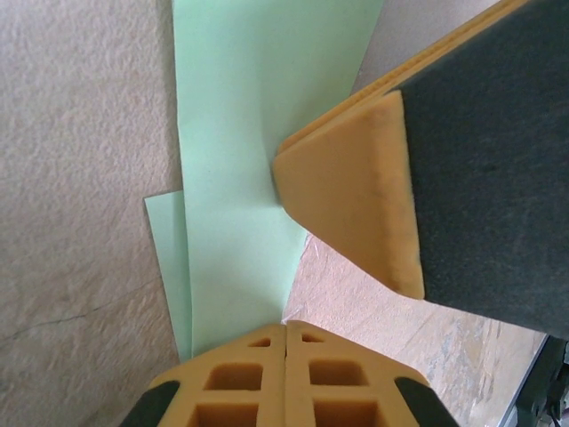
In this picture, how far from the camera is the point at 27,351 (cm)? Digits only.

5.9

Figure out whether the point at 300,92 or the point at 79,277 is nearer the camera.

point at 79,277

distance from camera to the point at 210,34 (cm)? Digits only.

7.0

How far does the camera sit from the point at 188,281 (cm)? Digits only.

7.6

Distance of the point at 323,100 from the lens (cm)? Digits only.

9.2

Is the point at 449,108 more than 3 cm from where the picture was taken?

yes

